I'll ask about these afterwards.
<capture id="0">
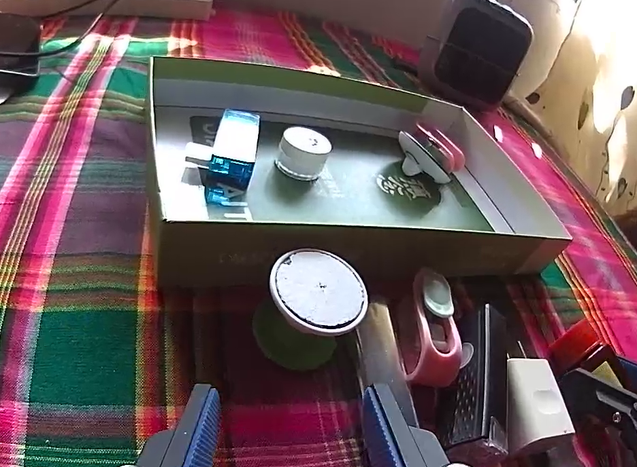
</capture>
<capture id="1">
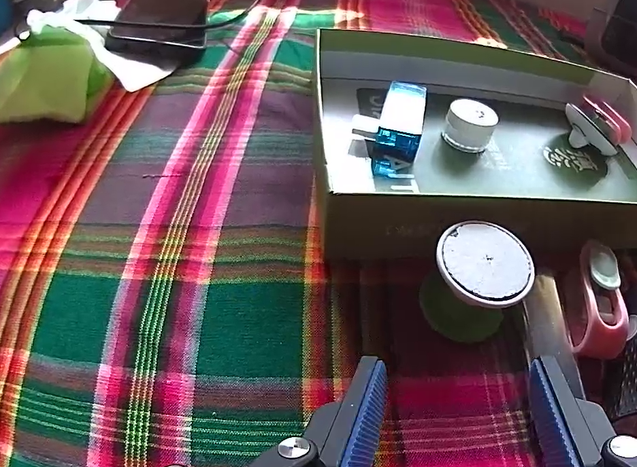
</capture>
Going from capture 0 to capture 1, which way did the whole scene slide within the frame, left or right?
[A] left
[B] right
B
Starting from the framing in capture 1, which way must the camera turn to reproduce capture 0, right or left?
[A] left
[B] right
B
